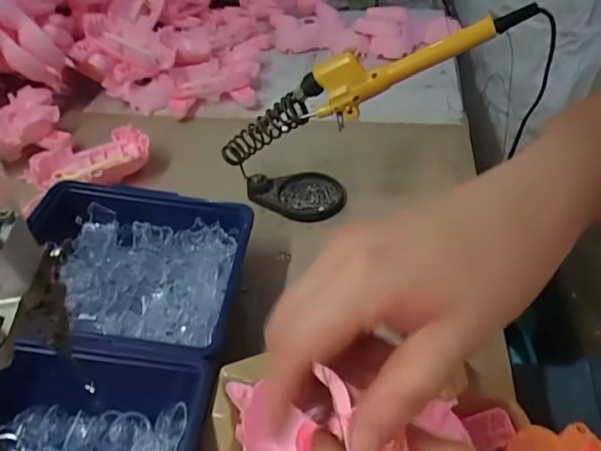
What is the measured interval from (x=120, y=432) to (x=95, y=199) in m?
0.184

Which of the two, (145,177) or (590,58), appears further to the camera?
(590,58)

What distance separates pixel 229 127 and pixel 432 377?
486mm

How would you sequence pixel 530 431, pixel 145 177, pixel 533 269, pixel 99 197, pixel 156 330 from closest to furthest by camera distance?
1. pixel 533 269
2. pixel 530 431
3. pixel 156 330
4. pixel 99 197
5. pixel 145 177

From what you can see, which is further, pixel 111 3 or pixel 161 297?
pixel 111 3

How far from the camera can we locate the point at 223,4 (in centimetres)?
83.5

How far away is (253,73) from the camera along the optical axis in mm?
628

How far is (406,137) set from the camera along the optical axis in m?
0.533

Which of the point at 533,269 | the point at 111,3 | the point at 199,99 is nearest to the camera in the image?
the point at 533,269

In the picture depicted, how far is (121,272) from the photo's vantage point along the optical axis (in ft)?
1.228

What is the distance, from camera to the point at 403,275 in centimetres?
16.0

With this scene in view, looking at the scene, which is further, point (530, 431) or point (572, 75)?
point (572, 75)

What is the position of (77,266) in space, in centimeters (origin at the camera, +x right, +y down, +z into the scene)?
(-16.7, 3.1, 36.1)

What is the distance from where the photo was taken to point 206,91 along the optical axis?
62.4cm

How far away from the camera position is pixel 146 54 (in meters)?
0.625

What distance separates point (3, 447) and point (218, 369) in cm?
14.9

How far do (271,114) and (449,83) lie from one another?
308 millimetres

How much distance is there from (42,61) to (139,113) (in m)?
0.123

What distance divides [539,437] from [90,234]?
1.099 feet

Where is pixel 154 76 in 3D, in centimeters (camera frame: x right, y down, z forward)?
(-18.8, -19.2, 62.0)

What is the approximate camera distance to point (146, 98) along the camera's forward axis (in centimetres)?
62.5

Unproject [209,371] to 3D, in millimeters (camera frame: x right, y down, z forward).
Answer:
(-54, 86, 283)

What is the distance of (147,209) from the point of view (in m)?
0.395
